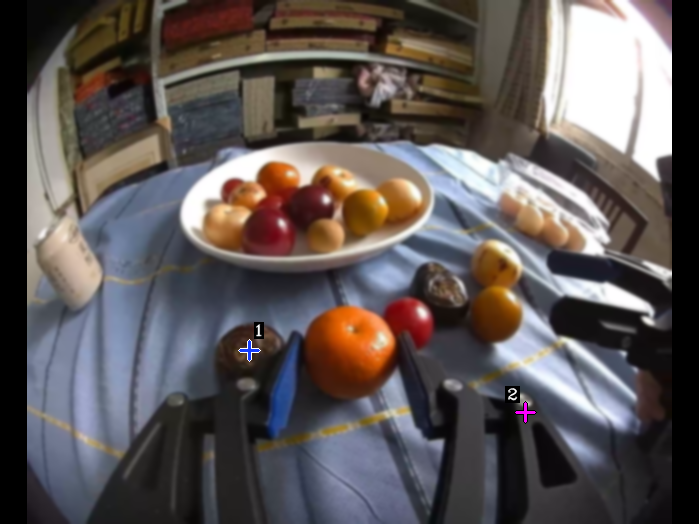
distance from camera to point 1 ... 4.7 in.
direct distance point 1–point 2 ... 5.0 in.
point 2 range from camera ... 2.2 in.
